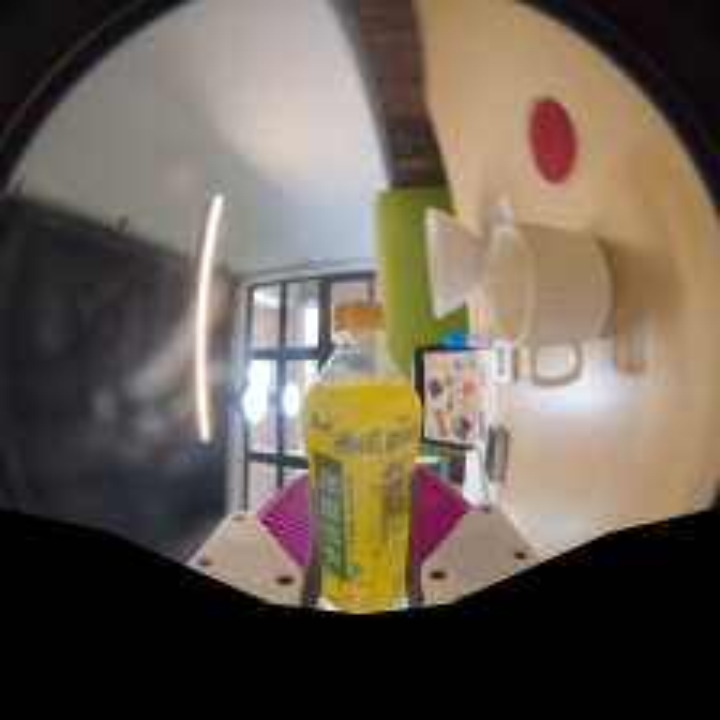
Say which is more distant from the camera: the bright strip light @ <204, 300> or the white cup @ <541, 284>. the bright strip light
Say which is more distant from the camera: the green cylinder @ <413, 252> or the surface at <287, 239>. the surface at <287, 239>
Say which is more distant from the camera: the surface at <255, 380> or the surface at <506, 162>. the surface at <255, 380>
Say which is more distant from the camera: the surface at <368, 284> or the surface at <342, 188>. the surface at <368, 284>
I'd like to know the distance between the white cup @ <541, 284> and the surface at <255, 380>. Looks like 3.69 m.
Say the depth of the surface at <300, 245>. 2.63 m from the camera.
